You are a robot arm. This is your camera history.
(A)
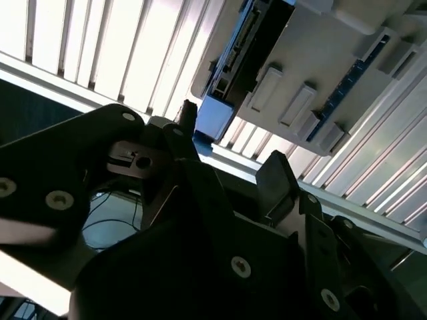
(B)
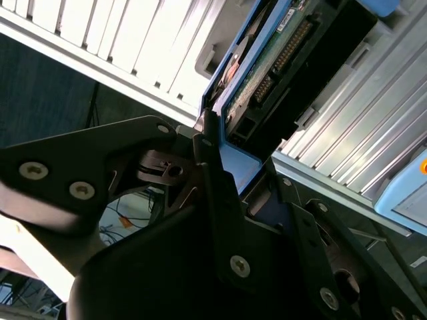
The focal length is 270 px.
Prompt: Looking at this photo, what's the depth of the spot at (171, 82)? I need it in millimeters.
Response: 419

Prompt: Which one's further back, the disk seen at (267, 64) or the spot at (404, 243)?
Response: spot at (404, 243)

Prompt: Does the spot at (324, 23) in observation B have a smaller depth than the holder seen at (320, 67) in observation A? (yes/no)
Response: yes

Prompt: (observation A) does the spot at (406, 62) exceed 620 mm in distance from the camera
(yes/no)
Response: no

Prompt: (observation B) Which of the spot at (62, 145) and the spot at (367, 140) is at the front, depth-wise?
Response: spot at (62, 145)

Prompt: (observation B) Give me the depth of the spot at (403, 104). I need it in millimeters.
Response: 424

